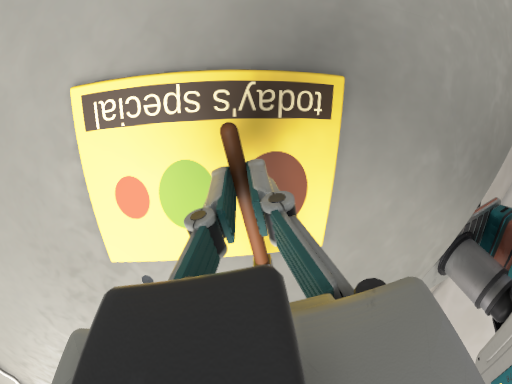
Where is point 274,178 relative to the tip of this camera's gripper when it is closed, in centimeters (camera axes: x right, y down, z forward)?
(2.8, -1.1, 8.1)

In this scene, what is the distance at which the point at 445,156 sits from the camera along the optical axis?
291 millimetres

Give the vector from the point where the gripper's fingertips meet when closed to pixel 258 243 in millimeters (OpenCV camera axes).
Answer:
(12, 43, 28)

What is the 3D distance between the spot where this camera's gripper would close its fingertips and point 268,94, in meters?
0.10

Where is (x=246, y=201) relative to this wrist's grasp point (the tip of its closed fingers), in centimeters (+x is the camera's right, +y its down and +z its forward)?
(0.3, 0.9, 1.0)

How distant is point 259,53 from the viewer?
0.667 feet

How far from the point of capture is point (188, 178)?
0.24 meters

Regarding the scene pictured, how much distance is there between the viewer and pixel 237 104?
0.21m

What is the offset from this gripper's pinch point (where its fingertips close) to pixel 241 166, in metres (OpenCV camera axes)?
(0.000, -0.015, -0.002)

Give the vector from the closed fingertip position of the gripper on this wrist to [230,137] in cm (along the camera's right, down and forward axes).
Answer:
(-0.7, -3.3, -1.2)

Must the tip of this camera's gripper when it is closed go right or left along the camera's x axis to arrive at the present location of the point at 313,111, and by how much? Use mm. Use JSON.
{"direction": "right", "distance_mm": 64}

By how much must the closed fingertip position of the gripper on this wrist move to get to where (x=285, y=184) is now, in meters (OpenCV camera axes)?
(0.039, -0.005, 0.086)

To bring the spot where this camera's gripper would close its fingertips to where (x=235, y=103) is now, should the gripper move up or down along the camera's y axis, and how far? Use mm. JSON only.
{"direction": "up", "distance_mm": 75}

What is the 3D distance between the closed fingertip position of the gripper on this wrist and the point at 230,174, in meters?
0.01

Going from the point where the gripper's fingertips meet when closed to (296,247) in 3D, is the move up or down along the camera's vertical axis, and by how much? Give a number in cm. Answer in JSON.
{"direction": "down", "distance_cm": 2.3}

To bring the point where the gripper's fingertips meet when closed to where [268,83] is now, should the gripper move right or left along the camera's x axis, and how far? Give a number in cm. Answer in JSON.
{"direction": "right", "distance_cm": 2.1}

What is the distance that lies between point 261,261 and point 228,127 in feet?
0.37

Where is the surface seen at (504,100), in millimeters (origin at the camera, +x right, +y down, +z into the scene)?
(422, -155, 269)
